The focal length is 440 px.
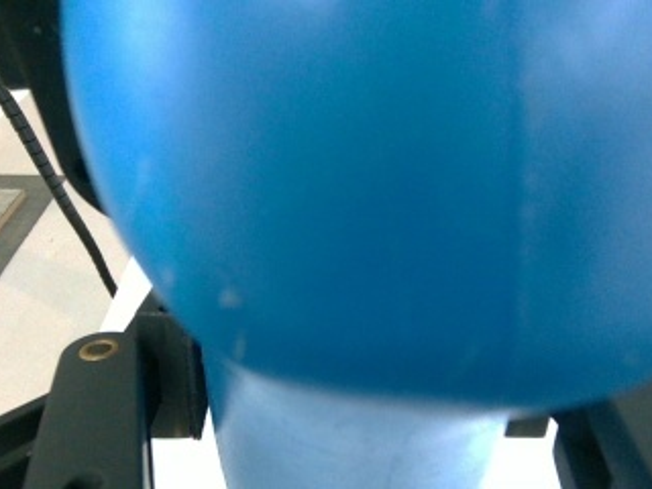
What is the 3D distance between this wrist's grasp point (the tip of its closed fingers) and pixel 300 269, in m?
0.068

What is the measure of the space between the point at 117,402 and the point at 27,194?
1401 millimetres

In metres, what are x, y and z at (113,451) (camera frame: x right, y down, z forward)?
(-0.027, 0.027, 0.054)

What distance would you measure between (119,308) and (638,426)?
0.353 metres

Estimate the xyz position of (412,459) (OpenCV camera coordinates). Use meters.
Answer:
(0.013, 0.032, 0.067)

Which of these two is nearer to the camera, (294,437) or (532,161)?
(532,161)

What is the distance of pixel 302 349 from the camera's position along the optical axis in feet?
0.167

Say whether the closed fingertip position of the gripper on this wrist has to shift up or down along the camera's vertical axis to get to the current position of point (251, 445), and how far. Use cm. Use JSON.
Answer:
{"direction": "down", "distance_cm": 2.7}

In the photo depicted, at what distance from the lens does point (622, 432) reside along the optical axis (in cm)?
6.4

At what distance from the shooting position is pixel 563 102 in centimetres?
3.8

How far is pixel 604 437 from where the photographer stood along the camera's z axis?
0.066 metres

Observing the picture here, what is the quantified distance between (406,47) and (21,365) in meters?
1.011

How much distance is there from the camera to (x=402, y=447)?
6.4cm

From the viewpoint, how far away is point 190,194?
0.042 metres

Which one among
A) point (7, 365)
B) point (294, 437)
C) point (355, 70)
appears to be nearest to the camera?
point (355, 70)

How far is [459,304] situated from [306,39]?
30mm

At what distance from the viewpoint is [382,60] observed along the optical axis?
0.036m

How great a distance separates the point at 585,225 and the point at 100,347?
0.075 metres

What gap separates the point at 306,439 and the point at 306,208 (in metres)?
0.039

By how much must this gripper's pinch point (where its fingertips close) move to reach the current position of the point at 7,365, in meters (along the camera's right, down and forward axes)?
(-0.619, 0.230, 0.694)

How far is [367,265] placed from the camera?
4.4 cm

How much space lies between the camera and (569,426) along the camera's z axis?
0.072 meters

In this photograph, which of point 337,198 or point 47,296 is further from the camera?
point 47,296

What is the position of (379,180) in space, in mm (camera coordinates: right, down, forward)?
(5, -6, 40)

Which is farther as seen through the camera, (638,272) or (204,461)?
(204,461)

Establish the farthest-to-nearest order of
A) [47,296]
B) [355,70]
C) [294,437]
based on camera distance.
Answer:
[47,296] → [294,437] → [355,70]

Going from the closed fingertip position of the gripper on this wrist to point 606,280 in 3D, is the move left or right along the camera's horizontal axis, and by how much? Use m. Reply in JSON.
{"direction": "right", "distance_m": 0.029}
